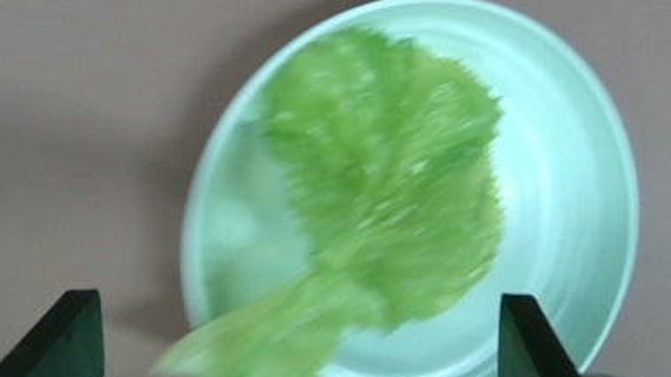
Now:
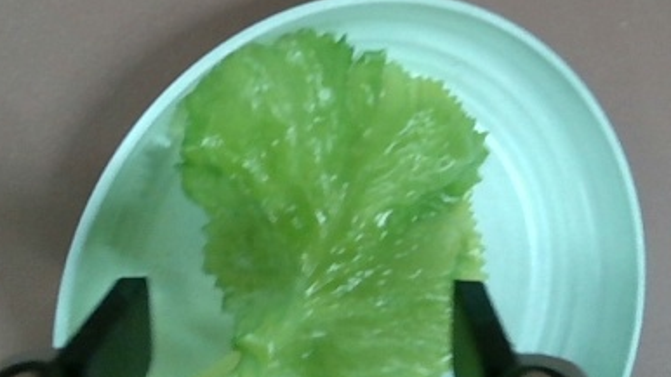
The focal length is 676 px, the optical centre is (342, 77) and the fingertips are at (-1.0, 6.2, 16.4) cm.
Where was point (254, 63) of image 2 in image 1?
[313, 56]
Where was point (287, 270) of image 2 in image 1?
[346, 206]
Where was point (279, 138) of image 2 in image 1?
[334, 110]
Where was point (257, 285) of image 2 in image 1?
[325, 218]
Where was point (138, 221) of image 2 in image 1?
[235, 174]
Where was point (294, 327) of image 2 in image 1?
[354, 249]
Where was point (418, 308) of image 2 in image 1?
[450, 234]
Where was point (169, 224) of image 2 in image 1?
[257, 176]
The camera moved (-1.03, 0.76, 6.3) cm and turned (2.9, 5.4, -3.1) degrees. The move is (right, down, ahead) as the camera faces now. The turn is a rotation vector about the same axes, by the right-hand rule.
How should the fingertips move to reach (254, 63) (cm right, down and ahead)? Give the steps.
Match in image 1: (313, 56)
Lens distortion: small
Corrected for the turn = (313, 56) rotated by (-2.9, -5.4, 3.1) degrees = (249, 87)
Shift in y = 87 - 63 = 24 px
Pixels from centre = 87 - 77 = 10 px
Depth = (focal length × move down - pixels from centre × move ahead) / shift = (676 × 0.76 - 10 × 6.3) / 24 = (513.76 - 63) / 24 = 450.76 / 24 = 18.8 cm
Right of the camera = (x - centre x) × depth / focal length = (254 - 342) × 18.8 / 676 = -2.4 cm
Down from the camera = (y - centre y) × depth / focal length = (63 - 77) × 18.8 / 676 = -0.4 cm
Offset = (right, down, depth) - fingertips = (-2.4, -0.4, 18.8) - (-1.0, 6.2, 16.4) = (-1.4, -6.6, 2.4) cm
Would closing now pinch that exact spot? no
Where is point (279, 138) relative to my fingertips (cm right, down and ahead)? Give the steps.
Match in image 1: (334, 110)
Lens distortion: small
Corrected for the turn = (334, 110) rotated by (-2.9, -5.4, 3.1) degrees = (267, 142)
Shift in x = 267 - 279 = -12 px
Pixels from centre = 267 - 342 = -75 px
Depth = (focal length × move right - pixels from centre × move ahead) / shift = (676 × (-1.03) - (-75) × 6.3) / (-12) = (-696.28 - (-472.5)) / (-12) = -223.78 / (-12) = 18.6 cm
Right of the camera = (x - centre x) × depth / focal length = (279 - 342) × 18.6 / 676 = -1.7 cm
Down from the camera = (y - centre y) × depth / focal length = (138 - 77) × 18.6 / 676 = 1.7 cm
Offset = (right, down, depth) - fingertips = (-1.7, 1.7, 18.6) - (-1.0, 6.2, 16.4) = (-0.7, -4.5, 2.2) cm
Would closing now pinch that exact spot? no
